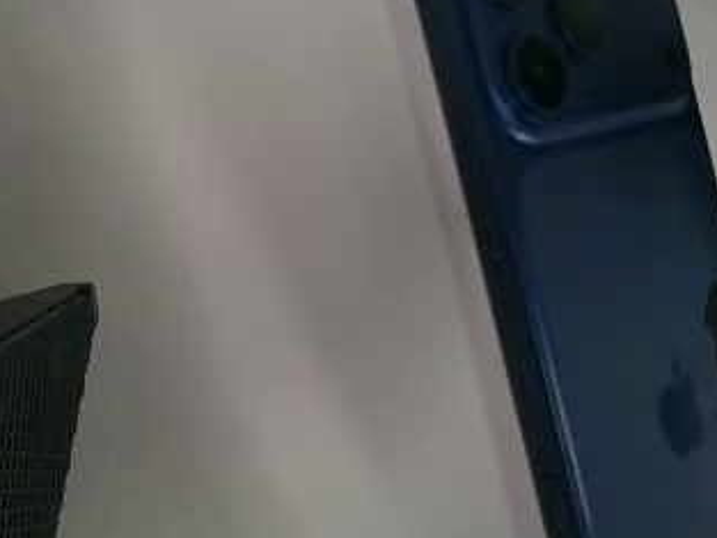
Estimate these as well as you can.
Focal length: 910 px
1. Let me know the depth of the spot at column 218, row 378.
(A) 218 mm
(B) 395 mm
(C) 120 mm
(C)
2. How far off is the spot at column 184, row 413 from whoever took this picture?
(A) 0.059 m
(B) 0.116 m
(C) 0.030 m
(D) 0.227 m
(B)
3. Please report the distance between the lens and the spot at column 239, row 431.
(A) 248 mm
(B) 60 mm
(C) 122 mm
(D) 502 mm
(C)
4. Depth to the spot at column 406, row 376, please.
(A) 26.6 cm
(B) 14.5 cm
(B)
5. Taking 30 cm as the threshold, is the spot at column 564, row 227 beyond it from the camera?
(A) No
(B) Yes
(A)
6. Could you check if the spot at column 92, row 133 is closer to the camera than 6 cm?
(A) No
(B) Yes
(A)
